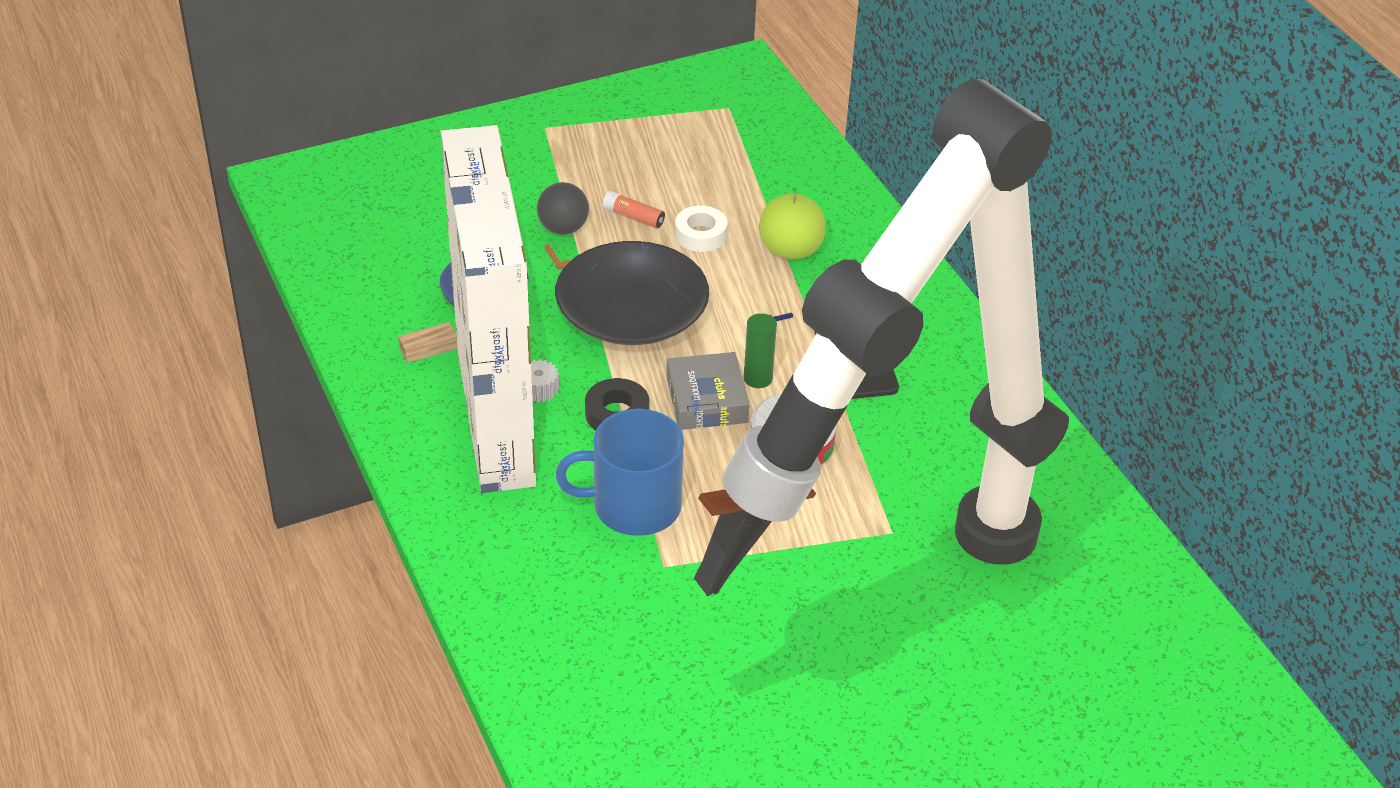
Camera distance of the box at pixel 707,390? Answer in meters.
2.0 m
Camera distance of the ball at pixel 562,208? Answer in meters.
2.2 m
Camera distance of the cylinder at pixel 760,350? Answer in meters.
2.0 m
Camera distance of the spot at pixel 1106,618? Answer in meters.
1.8 m
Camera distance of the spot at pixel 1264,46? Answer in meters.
1.8 m
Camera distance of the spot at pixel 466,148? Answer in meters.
1.8 m
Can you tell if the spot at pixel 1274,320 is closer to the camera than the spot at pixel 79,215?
yes
